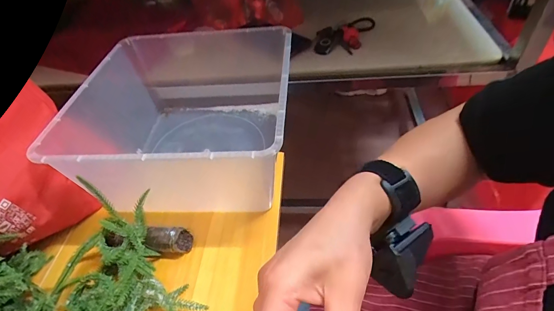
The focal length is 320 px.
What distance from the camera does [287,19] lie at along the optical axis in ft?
2.497

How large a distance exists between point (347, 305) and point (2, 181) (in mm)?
386

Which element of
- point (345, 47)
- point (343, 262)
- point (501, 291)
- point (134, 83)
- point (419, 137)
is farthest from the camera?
point (345, 47)

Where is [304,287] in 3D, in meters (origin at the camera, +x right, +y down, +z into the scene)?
(0.016, 0.079, 0.193)

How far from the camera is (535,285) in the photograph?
0.194 metres

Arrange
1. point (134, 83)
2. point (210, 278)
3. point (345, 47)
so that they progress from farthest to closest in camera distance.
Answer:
point (345, 47)
point (134, 83)
point (210, 278)

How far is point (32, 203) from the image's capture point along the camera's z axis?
39.0 centimetres

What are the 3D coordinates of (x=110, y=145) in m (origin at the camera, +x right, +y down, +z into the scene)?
(-0.263, -0.016, 0.504)

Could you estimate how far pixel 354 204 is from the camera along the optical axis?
0.748 feet

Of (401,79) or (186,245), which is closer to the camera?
(186,245)

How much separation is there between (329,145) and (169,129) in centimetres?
71.7

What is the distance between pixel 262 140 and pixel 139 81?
25.0cm

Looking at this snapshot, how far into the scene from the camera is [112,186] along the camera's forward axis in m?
0.452

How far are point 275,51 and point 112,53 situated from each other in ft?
0.875

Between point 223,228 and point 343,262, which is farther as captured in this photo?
point 223,228

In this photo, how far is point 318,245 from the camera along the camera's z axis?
20.2cm

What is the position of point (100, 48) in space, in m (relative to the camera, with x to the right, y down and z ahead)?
(-0.397, -0.240, 0.718)

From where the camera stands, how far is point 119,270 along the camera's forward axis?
37.3 cm

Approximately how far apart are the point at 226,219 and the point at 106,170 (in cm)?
17.9

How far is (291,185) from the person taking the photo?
58.93 inches

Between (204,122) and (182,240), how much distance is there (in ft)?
0.820

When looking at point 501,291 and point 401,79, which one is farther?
point 401,79

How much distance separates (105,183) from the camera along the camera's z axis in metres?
0.449
